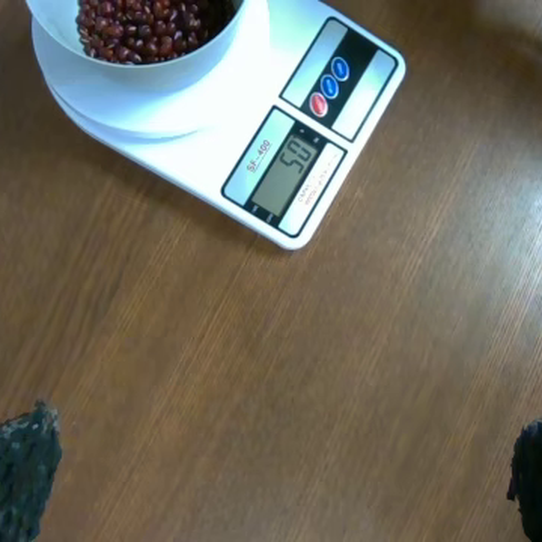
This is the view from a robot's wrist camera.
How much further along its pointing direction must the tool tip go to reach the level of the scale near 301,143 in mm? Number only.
243
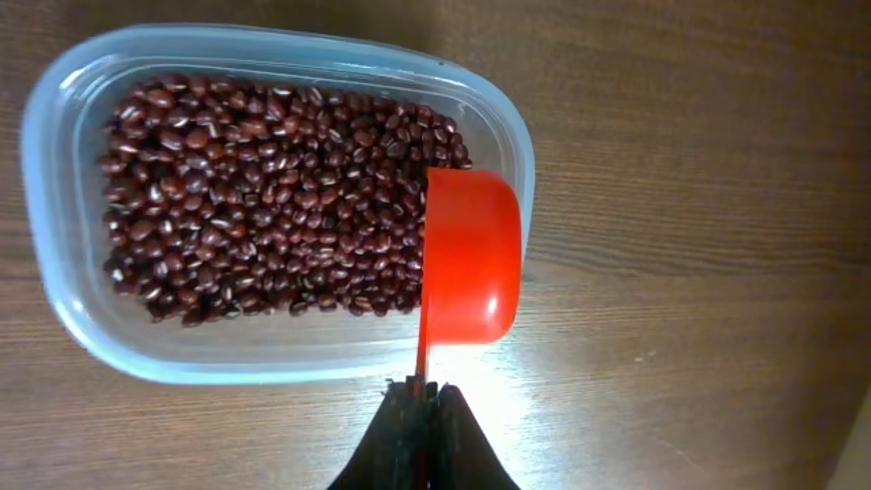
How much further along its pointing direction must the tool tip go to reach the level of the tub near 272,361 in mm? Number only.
58
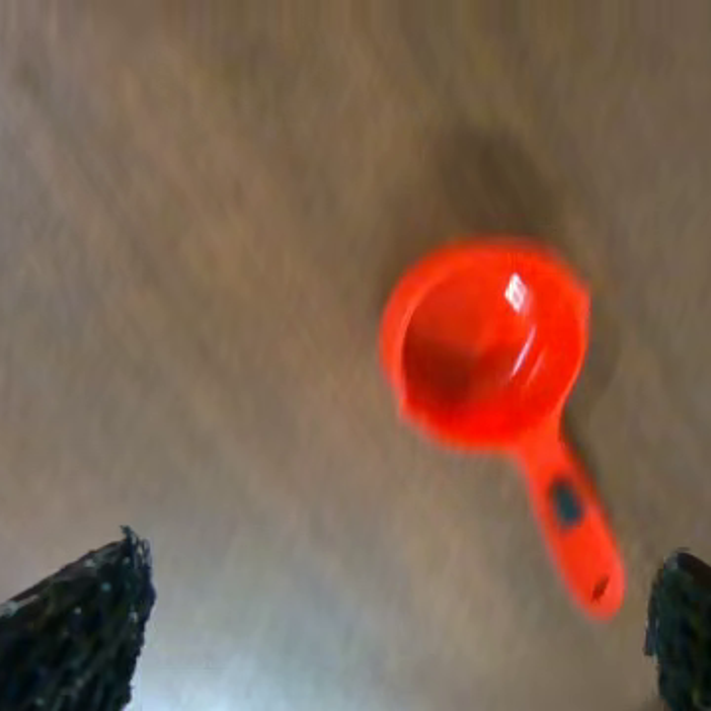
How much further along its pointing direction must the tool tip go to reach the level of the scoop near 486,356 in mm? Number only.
112
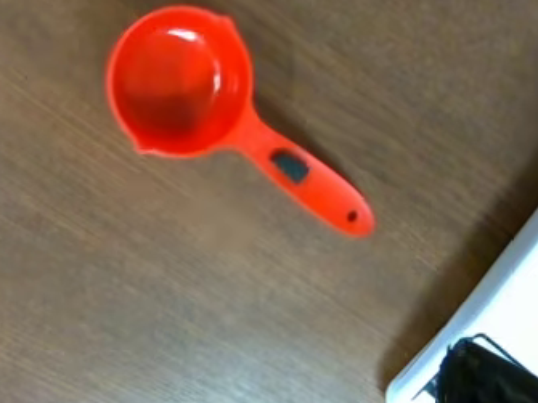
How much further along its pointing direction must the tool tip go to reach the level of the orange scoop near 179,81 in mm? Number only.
152
